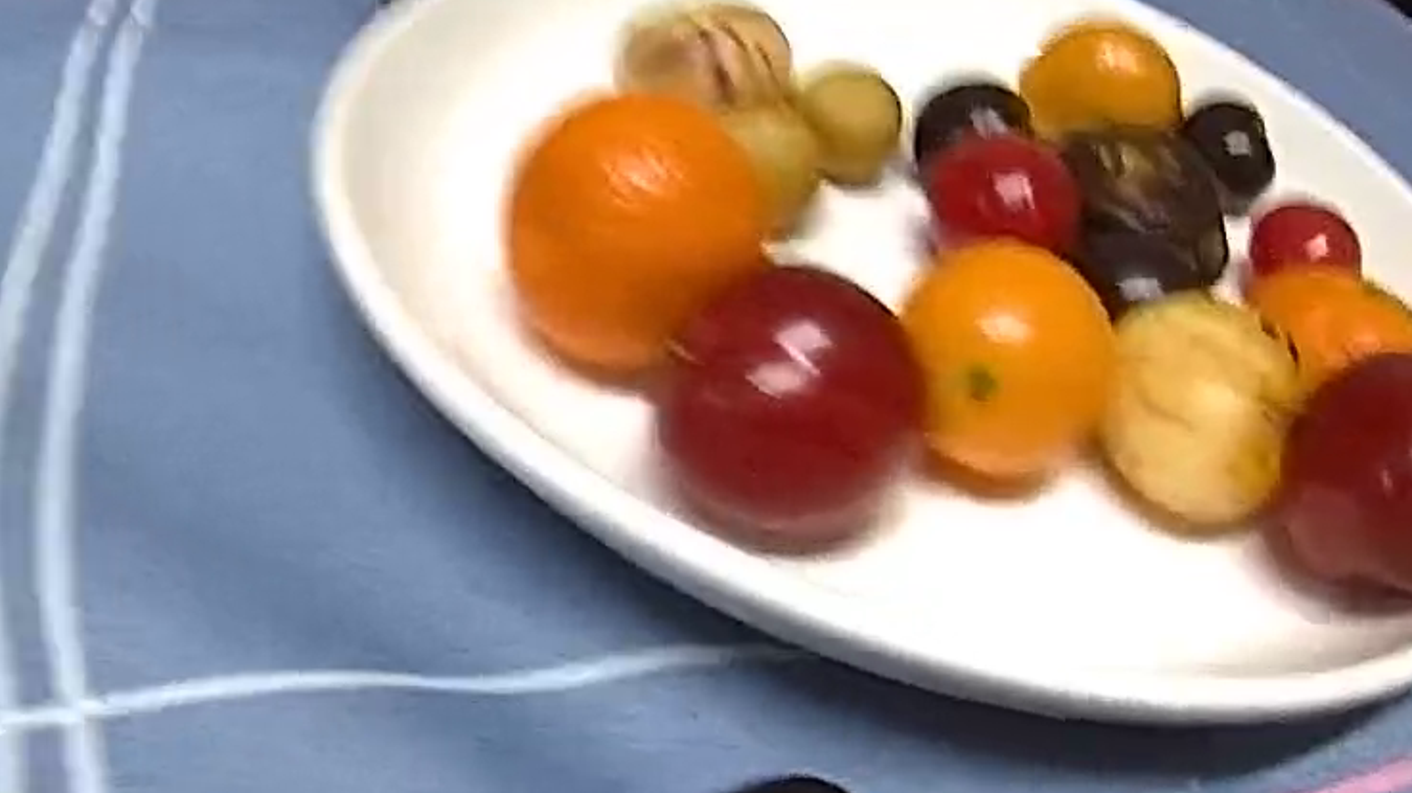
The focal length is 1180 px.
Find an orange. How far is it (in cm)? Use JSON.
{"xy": [640, 215], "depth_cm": 16.9}
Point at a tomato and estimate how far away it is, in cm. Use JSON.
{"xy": [788, 414], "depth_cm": 15.3}
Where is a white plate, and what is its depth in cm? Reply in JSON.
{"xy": [1054, 604], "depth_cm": 17.7}
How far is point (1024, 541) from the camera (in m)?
0.186
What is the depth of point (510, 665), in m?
0.162
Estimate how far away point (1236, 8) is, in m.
0.354
